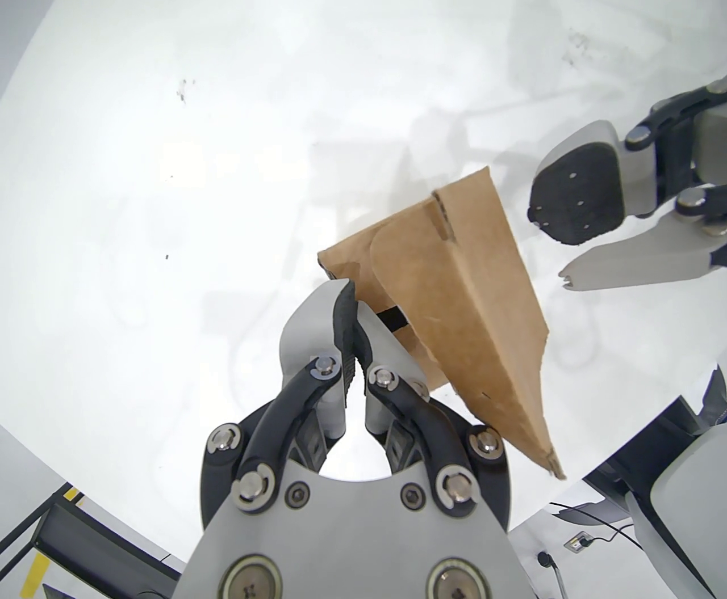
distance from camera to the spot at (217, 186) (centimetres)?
About 19.0 centimetres from the camera.
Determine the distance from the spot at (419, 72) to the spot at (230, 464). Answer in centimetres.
23.0 centimetres or so.
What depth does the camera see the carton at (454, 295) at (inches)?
The carton at (454, 295) sits about 3.1 inches away.
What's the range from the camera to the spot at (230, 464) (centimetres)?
About 6.7 centimetres from the camera.
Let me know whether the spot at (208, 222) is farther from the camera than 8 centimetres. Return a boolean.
True
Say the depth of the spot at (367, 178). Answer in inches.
Its depth is about 7.3 inches.
